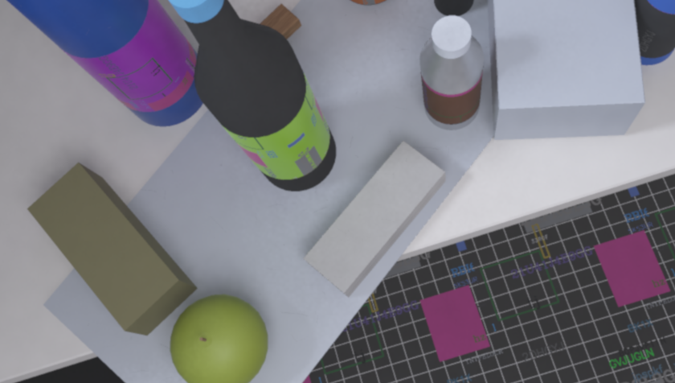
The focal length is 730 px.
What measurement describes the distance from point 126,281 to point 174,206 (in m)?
0.10

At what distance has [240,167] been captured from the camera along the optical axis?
0.71 m

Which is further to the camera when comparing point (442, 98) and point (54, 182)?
point (54, 182)

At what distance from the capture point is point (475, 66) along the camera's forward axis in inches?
22.95

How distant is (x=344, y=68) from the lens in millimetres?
718

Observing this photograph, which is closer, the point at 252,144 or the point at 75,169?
the point at 252,144

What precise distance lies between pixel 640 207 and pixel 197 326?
0.93 meters

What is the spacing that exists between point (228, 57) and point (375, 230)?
9.12 inches

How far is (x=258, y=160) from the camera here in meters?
0.61

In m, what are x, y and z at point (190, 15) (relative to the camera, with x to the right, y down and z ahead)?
(-0.085, -0.101, 0.419)

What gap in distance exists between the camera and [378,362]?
49.48 inches

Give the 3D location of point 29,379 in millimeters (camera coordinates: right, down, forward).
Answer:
(-393, 239, 929)

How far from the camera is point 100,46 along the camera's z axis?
570 millimetres

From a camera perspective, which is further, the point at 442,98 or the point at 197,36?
the point at 442,98

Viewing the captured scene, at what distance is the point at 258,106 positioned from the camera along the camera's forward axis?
19.91 inches

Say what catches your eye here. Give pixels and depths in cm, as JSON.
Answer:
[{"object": "bottle", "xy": [259, 94], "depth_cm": 49.9}, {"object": "block", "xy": [112, 250], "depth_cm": 65.0}]

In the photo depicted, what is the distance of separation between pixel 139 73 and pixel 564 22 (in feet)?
1.19

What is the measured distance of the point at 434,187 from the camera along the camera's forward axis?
0.65 meters
